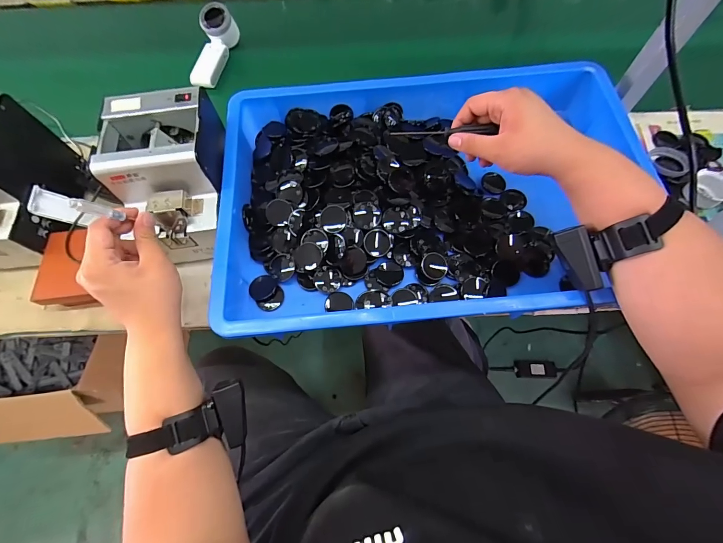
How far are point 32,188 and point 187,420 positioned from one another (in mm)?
392

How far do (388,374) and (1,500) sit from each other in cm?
125.7

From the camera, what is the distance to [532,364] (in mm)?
1151

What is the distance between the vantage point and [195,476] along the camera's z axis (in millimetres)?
346

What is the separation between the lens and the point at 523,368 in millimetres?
1156

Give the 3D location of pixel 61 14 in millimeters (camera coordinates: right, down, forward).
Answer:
(-962, -823, 1129)

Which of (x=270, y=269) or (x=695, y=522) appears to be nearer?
(x=695, y=522)

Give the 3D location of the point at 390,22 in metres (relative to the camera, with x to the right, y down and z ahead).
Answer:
(0.073, -0.619, 0.869)

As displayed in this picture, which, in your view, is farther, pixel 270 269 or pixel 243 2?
pixel 243 2

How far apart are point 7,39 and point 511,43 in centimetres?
158.8

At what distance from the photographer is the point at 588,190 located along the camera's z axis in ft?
1.14

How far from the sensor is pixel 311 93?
540mm

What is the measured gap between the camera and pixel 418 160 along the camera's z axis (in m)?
0.52

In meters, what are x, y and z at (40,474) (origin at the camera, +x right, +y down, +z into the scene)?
(-0.942, 0.593, 1.022)

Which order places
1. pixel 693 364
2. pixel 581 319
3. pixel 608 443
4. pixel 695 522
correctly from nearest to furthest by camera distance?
1. pixel 695 522
2. pixel 608 443
3. pixel 693 364
4. pixel 581 319

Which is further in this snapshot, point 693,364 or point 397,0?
point 397,0

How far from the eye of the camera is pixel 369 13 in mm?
847

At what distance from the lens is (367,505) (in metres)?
0.31

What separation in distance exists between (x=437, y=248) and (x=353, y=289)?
0.429 ft

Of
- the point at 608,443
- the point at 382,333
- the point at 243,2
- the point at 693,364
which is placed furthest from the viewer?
the point at 243,2

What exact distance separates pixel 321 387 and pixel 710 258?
40.89 inches

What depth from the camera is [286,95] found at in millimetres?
546

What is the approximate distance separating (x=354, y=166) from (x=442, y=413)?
1.147 ft
